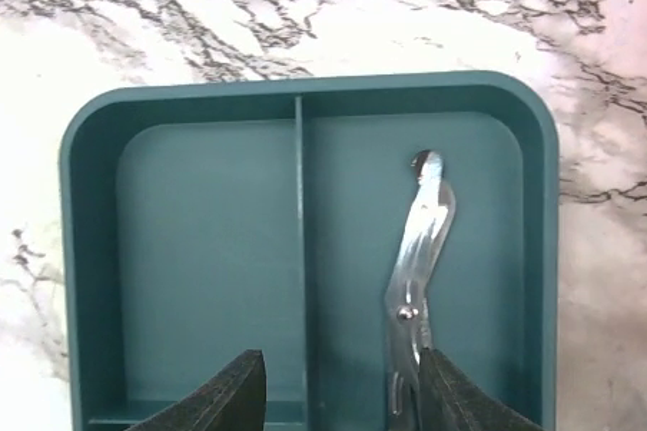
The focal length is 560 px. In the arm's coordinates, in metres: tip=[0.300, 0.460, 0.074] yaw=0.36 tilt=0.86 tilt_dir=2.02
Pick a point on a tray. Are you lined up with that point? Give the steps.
Tray: pixel (236, 211)
Spot straight below the gripper: (361, 341)
Error right in the picture ≈ -0.044 m
Error up in the picture ≈ 0.048 m
Picture right, in the arm's axes = (cos(yaw), sin(yaw)) = (cos(0.36), sin(0.36)) = (0.936, 0.352)
Picture up, in the arm's axes = (-sin(yaw), cos(yaw)) = (-0.352, 0.936)
Move = error right × picture right + error up × picture up = -0.044 × (0.936, 0.352) + 0.048 × (-0.352, 0.936) = (-0.058, 0.029) m
New position = tip + move = (0.300, 0.460) + (-0.058, 0.029) = (0.242, 0.489) m
Distance to move = √((-0.058)² + 0.029²) = 0.065 m
Lined up (within 0.02 m)? 0.065 ≥ 0.02, so no
